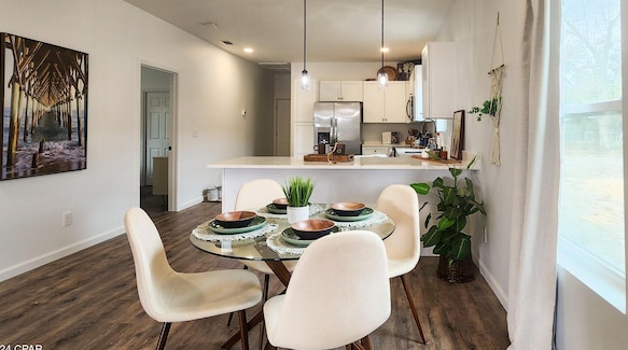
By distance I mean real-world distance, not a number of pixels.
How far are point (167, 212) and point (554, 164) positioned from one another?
503 centimetres

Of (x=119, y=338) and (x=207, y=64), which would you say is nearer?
(x=119, y=338)

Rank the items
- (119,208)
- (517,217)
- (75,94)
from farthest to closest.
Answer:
(119,208)
(75,94)
(517,217)

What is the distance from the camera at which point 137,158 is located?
4.58 m

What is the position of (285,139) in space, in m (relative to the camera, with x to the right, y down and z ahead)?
(-0.68, -0.87, 9.10)

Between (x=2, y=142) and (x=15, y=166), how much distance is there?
21 cm

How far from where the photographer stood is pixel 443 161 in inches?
139

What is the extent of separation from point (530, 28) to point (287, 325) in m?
1.78

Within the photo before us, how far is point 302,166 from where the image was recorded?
10.8ft

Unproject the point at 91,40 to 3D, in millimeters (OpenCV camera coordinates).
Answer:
(-2243, -1356, 3795)

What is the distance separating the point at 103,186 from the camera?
4.06 metres

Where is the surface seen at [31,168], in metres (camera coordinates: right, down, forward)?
(-2.37, -0.05, 3.18)

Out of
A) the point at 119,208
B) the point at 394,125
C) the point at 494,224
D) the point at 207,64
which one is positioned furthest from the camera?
the point at 394,125

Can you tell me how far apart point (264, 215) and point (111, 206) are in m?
2.90

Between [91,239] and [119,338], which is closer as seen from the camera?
[119,338]

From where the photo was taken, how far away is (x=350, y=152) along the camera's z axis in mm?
6735

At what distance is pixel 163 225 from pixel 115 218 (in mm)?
609

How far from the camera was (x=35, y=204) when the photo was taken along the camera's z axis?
3.25 metres

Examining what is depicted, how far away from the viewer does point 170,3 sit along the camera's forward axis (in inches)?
168

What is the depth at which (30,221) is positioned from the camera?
3215 mm

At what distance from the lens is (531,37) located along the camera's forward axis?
70.5 inches

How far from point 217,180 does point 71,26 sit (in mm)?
3459

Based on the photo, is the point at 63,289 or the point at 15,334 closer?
the point at 15,334
